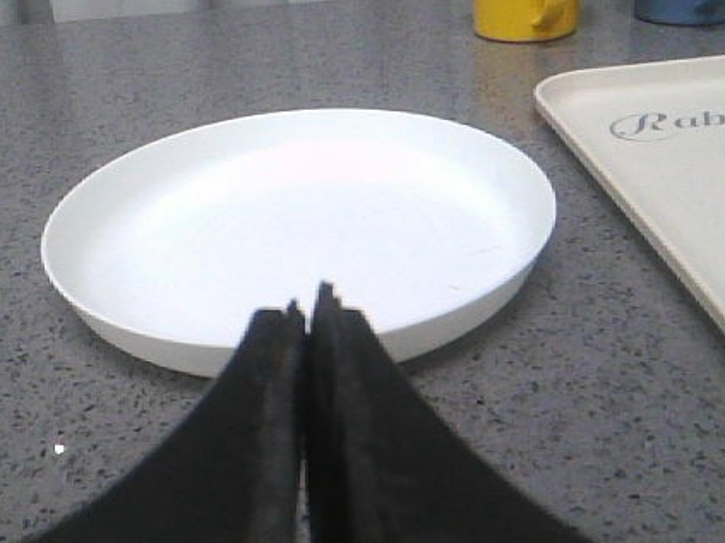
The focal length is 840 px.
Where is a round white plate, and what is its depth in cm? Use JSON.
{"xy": [300, 230], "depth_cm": 33.1}
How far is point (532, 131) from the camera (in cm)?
41.1
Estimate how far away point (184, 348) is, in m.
0.236
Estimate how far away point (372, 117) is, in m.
0.391
